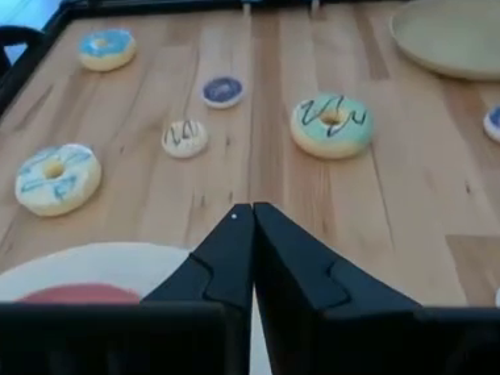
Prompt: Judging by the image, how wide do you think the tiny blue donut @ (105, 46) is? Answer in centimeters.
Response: roughly 8.0 cm

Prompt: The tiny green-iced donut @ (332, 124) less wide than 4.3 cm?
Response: nope

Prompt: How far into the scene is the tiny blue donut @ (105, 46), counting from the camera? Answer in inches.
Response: roughly 24.1 in

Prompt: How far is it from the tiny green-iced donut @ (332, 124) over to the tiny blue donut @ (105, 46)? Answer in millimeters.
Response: roughly 351 mm

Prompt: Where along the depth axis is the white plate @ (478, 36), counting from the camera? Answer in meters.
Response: roughly 0.545 m

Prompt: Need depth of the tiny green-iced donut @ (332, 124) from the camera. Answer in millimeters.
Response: roughly 432 mm

